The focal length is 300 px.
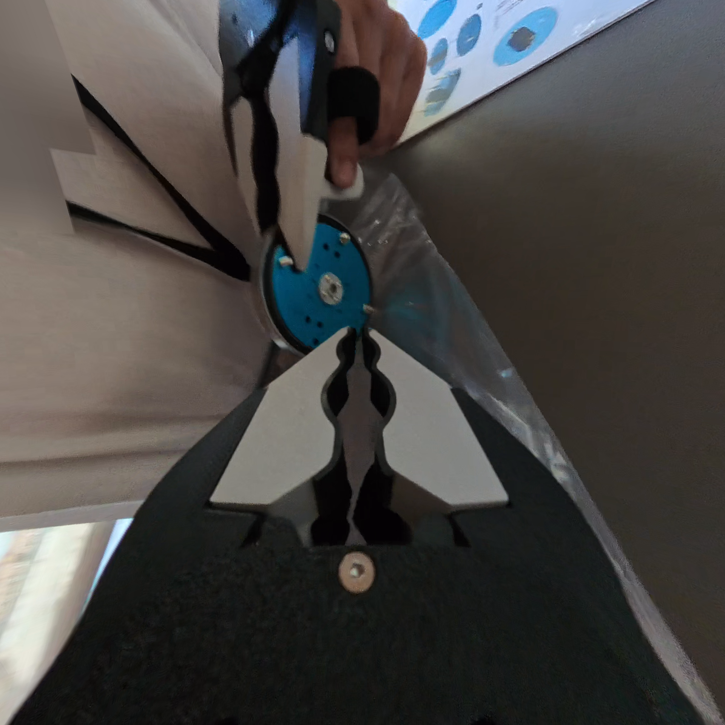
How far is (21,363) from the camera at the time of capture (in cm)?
19.5

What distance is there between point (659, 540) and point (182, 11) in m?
0.479

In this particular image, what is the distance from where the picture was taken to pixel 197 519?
6.1 cm

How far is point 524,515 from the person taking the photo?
0.061 metres

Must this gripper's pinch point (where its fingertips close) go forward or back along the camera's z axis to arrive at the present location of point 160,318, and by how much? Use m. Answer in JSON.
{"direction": "forward", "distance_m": 0.097}

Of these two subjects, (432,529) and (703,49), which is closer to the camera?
(432,529)

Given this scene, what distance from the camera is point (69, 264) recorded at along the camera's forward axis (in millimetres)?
208

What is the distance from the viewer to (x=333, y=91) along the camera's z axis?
0.514ft

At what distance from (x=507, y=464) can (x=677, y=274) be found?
0.426ft

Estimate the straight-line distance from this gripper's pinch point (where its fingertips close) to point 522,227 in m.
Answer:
0.115

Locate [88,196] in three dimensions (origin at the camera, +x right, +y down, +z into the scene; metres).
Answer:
(-0.190, -0.115, 0.211)

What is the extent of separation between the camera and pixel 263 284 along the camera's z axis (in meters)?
0.162

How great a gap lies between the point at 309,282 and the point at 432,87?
219 mm

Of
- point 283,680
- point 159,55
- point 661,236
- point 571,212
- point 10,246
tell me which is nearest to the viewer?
point 283,680

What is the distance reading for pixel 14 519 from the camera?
19.5 cm

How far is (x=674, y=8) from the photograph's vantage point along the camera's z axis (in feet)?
0.515

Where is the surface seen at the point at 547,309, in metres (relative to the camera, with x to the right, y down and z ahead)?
(0.095, -0.028, 0.157)

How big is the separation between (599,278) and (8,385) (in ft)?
1.128

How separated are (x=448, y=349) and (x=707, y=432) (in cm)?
11.0

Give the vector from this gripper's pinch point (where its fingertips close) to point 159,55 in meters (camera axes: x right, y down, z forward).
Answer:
(-0.162, -0.231, 0.091)

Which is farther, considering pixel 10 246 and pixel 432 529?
pixel 10 246

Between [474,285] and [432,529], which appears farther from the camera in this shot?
[474,285]

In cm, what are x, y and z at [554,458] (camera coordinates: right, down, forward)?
(8.7, 4.3, 13.8)

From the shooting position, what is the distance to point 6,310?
18.9 centimetres

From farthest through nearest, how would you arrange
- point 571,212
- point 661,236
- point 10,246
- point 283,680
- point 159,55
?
point 159,55, point 10,246, point 571,212, point 661,236, point 283,680

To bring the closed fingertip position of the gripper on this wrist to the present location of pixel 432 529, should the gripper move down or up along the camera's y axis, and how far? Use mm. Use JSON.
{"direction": "down", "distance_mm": 47}

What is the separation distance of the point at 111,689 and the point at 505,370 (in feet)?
0.548
